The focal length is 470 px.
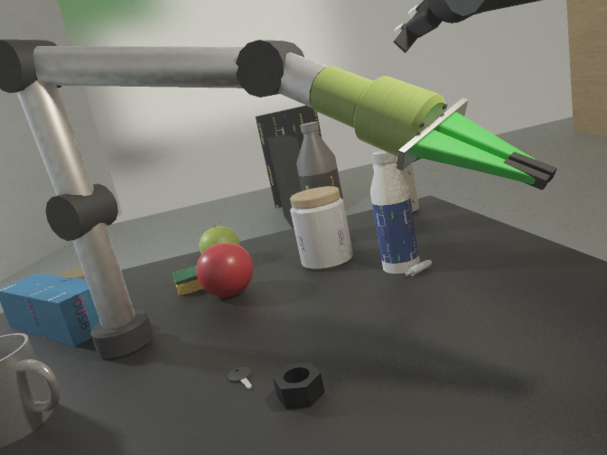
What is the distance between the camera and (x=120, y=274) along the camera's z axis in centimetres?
57.6

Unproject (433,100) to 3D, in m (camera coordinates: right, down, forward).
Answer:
(0.103, -0.101, 0.383)

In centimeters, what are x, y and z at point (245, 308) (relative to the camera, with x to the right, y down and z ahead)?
(-7.9, 11.0, 64.2)

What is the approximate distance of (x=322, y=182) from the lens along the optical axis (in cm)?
81.3

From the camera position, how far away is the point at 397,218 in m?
0.63

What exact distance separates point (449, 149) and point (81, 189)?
40.1 cm

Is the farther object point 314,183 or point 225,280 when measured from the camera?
point 314,183

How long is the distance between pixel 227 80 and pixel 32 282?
493 mm

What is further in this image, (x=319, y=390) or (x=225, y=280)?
(x=225, y=280)

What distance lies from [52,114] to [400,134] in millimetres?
380

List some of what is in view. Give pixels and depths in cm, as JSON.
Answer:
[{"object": "nut", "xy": [301, 390], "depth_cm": 40.7}, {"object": "bottle", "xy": [393, 216], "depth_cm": 63.2}, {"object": "plug", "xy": [418, 267], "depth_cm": 63.8}]

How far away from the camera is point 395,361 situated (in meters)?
0.45

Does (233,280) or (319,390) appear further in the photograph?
(233,280)

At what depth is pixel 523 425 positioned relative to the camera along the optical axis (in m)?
0.35

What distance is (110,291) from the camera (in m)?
0.56

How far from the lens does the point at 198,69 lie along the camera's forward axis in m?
0.48

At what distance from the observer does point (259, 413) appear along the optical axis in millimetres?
415

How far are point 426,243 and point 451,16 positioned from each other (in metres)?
0.33
